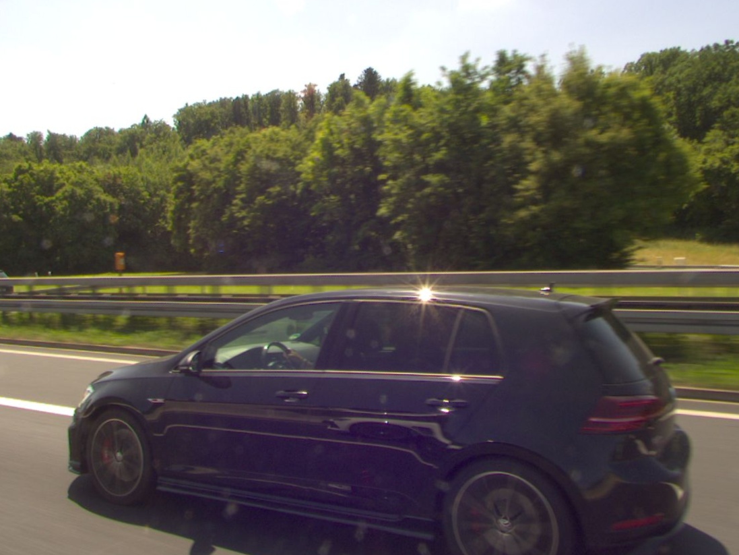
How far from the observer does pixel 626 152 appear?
30099 millimetres

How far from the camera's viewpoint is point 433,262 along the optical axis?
3996 centimetres

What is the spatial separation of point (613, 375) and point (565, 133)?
1198 inches

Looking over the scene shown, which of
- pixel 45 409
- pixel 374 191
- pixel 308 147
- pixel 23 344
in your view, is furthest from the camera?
pixel 308 147

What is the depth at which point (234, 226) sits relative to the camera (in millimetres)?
51792

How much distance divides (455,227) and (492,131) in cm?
576

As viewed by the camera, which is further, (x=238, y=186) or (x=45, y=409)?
(x=238, y=186)

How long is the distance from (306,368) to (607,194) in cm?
2907

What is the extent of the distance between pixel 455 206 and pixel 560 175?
6.10 meters

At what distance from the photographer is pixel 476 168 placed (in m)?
35.0

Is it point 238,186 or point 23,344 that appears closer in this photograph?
point 23,344

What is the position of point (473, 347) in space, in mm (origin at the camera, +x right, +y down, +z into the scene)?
(531, 343, 3434)

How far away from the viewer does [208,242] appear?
61200mm

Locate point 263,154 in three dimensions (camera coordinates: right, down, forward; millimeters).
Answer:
(-8195, -9128, 50654)

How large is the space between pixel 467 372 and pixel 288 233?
47185 mm

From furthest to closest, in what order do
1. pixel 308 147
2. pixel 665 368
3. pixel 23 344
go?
1. pixel 308 147
2. pixel 23 344
3. pixel 665 368

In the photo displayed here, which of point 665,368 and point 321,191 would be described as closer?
point 665,368

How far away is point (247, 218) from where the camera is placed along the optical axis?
48592mm

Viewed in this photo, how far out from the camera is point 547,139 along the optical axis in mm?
31743

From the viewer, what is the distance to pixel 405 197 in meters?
37.1

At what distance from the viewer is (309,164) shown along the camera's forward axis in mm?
44452

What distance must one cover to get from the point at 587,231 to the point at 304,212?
76.0ft

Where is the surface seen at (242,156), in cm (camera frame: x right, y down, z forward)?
(-1011, -929, 5222)
